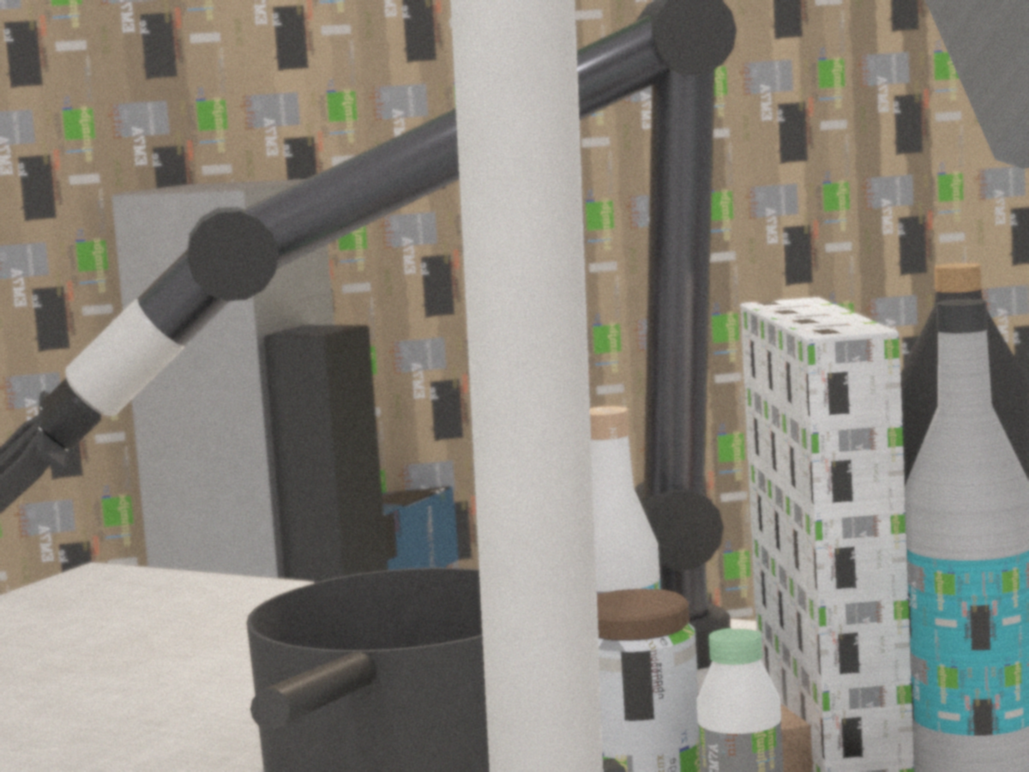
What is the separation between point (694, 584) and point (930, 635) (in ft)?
1.04

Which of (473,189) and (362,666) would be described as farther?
(362,666)

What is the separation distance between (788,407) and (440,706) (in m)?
0.29

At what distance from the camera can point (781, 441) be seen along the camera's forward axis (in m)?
1.25

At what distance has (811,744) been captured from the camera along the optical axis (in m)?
1.23

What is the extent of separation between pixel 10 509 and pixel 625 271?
1226 millimetres

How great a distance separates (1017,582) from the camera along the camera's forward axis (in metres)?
1.15

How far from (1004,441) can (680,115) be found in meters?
0.39

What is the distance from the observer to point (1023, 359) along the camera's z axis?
383.7 cm

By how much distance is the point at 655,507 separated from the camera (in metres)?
1.44

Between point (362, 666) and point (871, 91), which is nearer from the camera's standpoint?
point (362, 666)

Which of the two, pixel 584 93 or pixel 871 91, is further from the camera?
pixel 871 91

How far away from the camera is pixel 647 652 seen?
1.16m

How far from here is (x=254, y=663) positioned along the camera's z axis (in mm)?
1229

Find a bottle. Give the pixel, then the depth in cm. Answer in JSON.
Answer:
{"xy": [967, 569], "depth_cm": 114.7}

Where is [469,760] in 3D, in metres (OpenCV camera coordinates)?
(-0.028, 0.232, 1.185)

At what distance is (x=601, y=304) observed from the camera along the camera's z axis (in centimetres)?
365.3

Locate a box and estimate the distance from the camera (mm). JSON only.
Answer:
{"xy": [830, 527], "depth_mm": 1173}

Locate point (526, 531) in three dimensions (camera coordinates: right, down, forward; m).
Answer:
(0.005, 0.061, 0.806)
